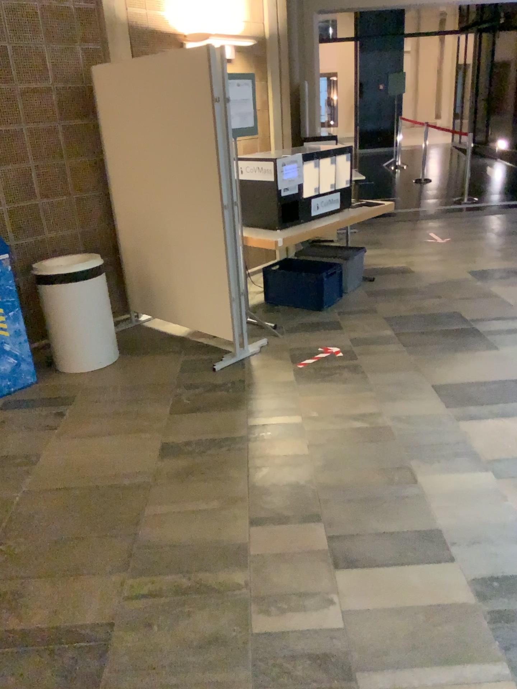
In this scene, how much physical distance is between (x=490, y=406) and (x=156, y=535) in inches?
74.7

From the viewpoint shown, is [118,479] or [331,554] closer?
[331,554]

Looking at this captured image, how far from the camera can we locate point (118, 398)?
349 centimetres

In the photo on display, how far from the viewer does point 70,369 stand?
3840mm

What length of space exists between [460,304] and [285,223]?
1576mm

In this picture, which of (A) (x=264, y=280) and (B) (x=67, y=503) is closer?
(B) (x=67, y=503)

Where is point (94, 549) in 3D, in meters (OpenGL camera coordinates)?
(-0.65, -0.84, -2.26)

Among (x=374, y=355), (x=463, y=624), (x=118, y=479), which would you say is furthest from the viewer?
(x=374, y=355)

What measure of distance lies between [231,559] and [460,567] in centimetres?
83

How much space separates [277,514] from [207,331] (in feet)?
6.25

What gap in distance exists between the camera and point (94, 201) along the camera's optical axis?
14.5 ft

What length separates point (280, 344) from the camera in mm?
4133

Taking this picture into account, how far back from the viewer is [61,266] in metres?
3.83

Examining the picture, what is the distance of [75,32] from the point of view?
399 centimetres

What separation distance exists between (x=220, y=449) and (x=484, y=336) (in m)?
2.17

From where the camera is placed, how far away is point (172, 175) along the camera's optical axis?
3.72m

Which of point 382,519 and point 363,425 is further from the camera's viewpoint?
point 363,425

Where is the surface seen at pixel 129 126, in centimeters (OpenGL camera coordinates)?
(-87, 144, -389)

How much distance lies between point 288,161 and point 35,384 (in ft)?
8.09

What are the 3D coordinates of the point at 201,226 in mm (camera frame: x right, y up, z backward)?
(-363, 726, -3736)

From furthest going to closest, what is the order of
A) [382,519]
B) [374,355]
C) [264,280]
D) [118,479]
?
1. [264,280]
2. [374,355]
3. [118,479]
4. [382,519]

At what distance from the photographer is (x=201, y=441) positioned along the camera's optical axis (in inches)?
117

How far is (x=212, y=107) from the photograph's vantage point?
3.39 meters
